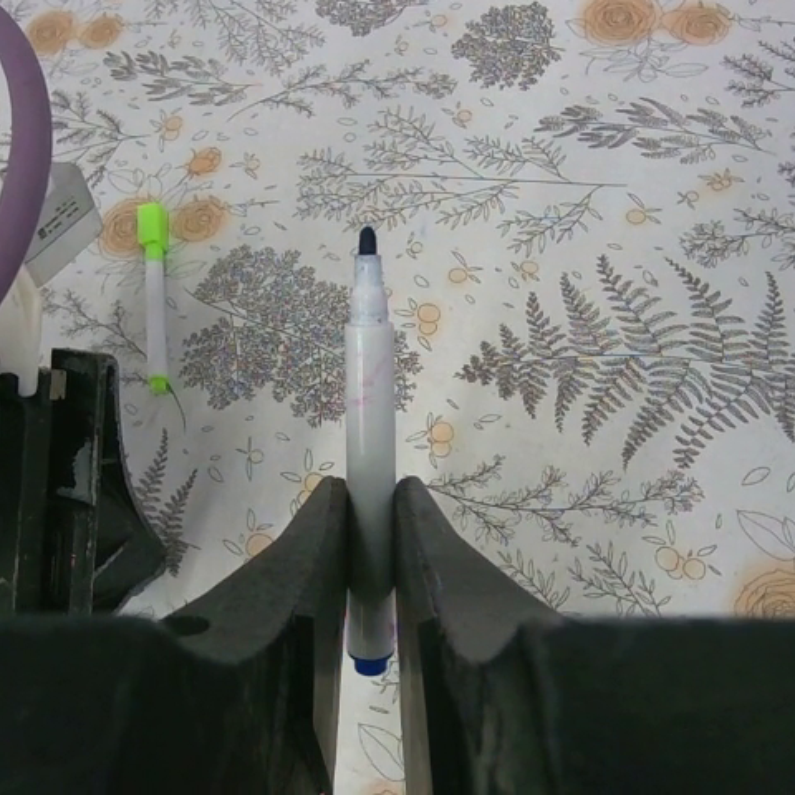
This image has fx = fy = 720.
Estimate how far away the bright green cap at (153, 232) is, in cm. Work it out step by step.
True span ≈ 3.0 cm
Edges: (153, 202), (153, 257)
Apparent span = 257 − 202 = 55 px
Distance from the camera = focal length × true span ÷ apparent span = 720 × 3.0 ÷ 55 = 39.3 cm
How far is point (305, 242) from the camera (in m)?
0.369
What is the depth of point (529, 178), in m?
0.358
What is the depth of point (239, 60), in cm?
42.5
